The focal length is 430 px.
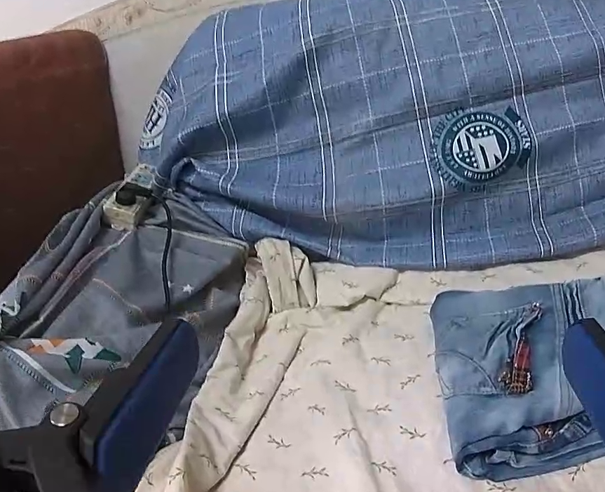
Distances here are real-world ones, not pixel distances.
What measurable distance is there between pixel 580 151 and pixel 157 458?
0.695 meters

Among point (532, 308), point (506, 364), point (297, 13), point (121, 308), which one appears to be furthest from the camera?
point (297, 13)

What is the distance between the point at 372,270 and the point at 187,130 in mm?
366

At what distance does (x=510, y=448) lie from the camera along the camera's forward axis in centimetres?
30.6

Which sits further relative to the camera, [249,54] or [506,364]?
[249,54]

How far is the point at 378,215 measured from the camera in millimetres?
618

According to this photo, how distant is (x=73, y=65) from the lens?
869mm

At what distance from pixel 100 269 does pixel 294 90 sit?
398mm

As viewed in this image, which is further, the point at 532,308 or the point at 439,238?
the point at 439,238

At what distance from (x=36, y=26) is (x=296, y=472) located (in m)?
1.330

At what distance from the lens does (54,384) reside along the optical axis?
367 millimetres

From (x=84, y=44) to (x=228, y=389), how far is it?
3.012 feet

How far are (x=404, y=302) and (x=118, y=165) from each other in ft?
2.849

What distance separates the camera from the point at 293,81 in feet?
2.124

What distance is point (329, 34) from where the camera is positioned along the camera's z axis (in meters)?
0.630

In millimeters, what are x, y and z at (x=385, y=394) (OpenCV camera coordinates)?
(84, 162, 440)

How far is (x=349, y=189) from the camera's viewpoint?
2.059 ft

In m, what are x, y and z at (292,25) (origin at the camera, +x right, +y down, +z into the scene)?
(-0.027, -0.365, 0.655)

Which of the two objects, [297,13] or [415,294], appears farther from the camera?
[297,13]

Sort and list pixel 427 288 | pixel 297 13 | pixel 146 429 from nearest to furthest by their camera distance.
pixel 146 429
pixel 427 288
pixel 297 13

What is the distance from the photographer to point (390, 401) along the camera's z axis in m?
0.430

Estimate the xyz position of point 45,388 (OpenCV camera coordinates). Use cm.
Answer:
(-26.1, 14.6, 35.8)

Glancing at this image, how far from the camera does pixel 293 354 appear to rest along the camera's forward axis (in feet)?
1.740
